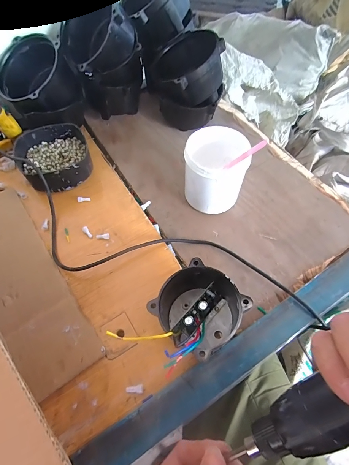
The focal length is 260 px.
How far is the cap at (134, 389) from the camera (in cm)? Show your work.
Edge pixels: (125, 389), (143, 389)
Actual span: about 2.1 cm
Apparent span = 143 - 125 = 18 px
Distance from the camera = focal length * actual span / apparent span = 260 * 2.1 / 18 = 30.3 cm
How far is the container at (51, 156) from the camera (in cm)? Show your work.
Edge pixels: (14, 161), (92, 161)
Actual span: about 14.0 cm
Apparent span = 92 - 14 = 78 px
Distance from the camera = focal length * actual span / apparent span = 260 * 14.0 / 78 = 46.7 cm
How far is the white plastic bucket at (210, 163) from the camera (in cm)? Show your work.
Edge pixels: (217, 125), (217, 214)
Actual span: about 14.1 cm
Apparent span = 214 - 125 = 89 px
Distance from the camera = focal length * actual span / apparent span = 260 * 14.1 / 89 = 41.2 cm
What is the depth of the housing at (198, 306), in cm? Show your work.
Edge pixels: (234, 284), (175, 347)
Actual span: about 10.8 cm
Apparent span = sqrt((234 - 175)^2 + (347 - 284)^2) = 86 px
Distance from the camera = focal length * actual span / apparent span = 260 * 10.8 / 86 = 32.7 cm
